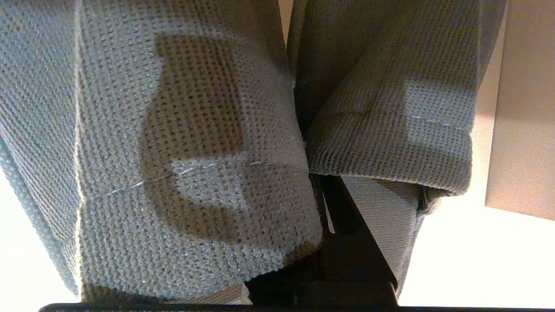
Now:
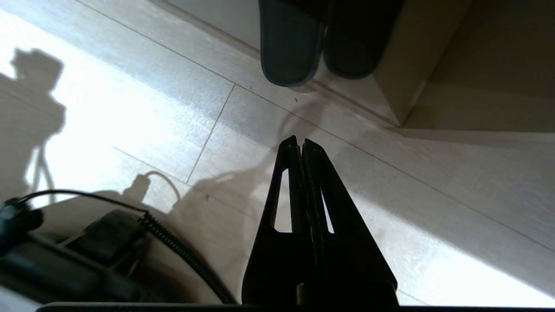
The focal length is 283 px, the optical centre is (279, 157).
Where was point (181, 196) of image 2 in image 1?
out of view
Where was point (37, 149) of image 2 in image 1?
out of view
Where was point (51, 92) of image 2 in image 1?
out of view
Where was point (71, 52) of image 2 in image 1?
out of view
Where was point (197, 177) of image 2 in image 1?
out of view
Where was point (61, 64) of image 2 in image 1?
out of view
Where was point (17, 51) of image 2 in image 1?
out of view
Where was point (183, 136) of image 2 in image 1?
out of view
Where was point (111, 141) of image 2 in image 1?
out of view
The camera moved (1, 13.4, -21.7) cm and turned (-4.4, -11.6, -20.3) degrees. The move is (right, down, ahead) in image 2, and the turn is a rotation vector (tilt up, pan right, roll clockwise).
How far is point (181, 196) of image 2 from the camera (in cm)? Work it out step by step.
Match in image 1: out of view, so can't triangulate
Estimated depth ~ 50.9 cm
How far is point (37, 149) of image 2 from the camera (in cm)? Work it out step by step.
Match in image 1: out of view, so can't triangulate
Estimated depth ~ 50.2 cm
